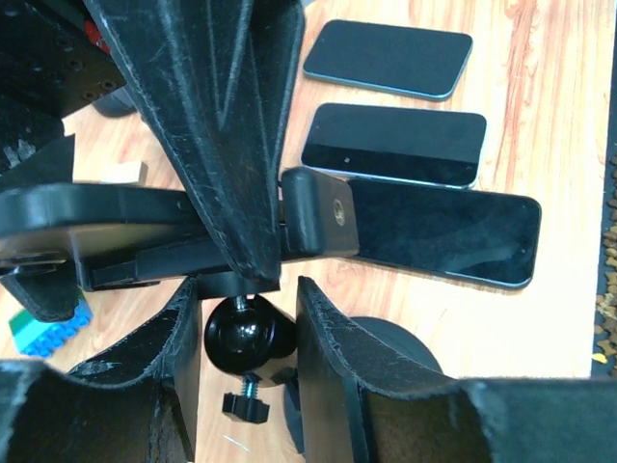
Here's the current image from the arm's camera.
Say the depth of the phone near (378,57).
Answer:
39.3 centimeters.
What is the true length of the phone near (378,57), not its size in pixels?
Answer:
14.6 centimeters.
